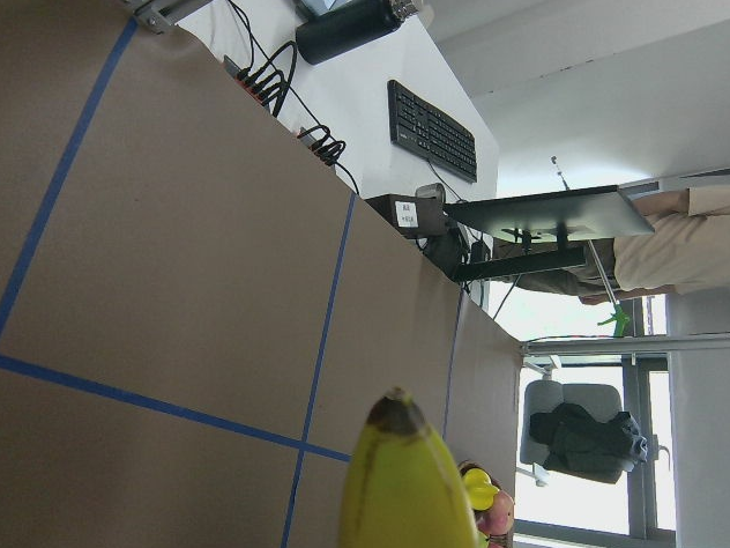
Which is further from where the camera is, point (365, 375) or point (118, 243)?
point (365, 375)

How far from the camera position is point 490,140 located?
1.733 m

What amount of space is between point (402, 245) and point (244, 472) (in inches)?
19.71

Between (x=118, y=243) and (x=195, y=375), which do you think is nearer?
(x=118, y=243)

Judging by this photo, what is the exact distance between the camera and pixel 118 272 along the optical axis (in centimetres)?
52.2

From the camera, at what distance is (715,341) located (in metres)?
1.215

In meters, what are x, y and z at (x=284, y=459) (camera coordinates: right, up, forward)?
(-0.102, -0.236, 0.681)

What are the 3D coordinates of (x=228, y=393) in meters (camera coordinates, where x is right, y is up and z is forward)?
(-0.158, -0.138, 0.617)

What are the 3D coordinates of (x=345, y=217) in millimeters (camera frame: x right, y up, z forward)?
(-30, 88, 842)

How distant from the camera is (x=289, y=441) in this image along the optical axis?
690 millimetres

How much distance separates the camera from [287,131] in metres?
0.748

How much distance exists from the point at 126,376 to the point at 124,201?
0.172m

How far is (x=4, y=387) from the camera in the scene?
16.94 inches

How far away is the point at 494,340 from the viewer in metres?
1.294

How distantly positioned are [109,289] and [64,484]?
0.578ft

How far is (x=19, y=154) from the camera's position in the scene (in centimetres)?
45.8

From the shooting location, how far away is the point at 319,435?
2.426 feet

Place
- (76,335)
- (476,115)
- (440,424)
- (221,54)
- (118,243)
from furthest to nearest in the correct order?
(476,115) > (440,424) > (221,54) > (118,243) > (76,335)

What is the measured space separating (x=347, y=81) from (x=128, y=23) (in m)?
0.566

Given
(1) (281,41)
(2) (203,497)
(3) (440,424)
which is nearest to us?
(2) (203,497)

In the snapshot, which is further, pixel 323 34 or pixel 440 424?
pixel 440 424

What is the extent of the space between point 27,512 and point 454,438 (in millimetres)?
794

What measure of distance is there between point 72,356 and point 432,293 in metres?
0.700
